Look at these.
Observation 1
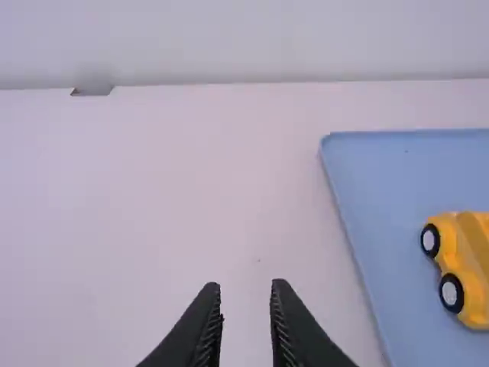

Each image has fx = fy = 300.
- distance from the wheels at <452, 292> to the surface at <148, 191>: 29.4cm
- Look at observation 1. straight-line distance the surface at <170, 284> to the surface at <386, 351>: 17.3cm
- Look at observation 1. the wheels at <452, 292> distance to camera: 22.5cm
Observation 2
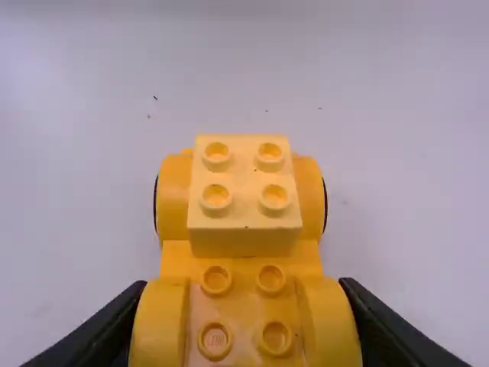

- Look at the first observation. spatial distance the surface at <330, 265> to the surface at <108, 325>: 18.9cm
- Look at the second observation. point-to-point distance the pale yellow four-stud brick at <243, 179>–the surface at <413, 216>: 8.6cm
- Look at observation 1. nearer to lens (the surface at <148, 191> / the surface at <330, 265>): the surface at <330, 265>
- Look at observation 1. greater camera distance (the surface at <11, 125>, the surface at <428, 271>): the surface at <11, 125>
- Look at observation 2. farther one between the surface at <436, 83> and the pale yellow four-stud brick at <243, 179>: the surface at <436, 83>
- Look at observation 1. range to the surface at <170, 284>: 25.4cm
